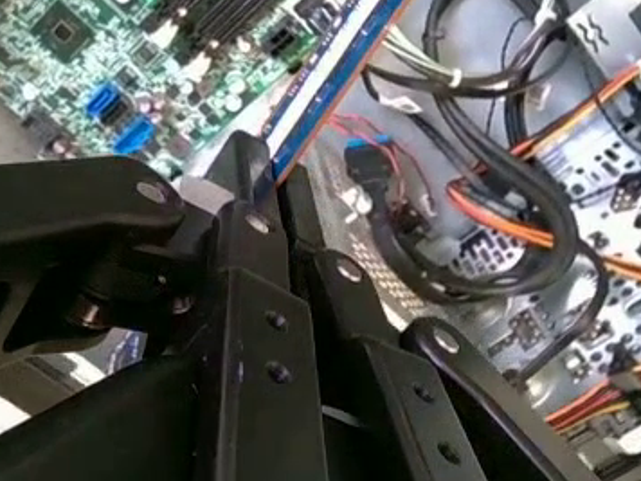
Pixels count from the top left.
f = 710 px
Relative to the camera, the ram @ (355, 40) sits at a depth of 0.153 m.
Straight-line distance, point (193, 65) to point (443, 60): 0.126 m.
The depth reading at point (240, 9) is 0.314 m.
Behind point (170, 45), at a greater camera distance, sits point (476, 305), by 0.051 m.
